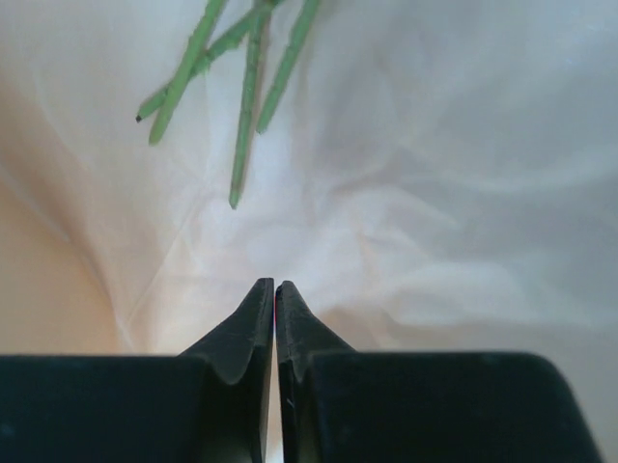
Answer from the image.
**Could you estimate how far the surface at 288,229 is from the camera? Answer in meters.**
0.213 m.

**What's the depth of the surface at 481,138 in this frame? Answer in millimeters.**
It's 157 mm away.

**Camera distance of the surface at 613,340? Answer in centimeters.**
The depth is 14.4 cm.

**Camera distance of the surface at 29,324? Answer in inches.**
It's roughly 10.6 in from the lens.

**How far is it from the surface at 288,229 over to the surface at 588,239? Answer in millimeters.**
Estimated: 124 mm.

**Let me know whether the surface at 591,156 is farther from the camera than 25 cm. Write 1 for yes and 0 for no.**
0

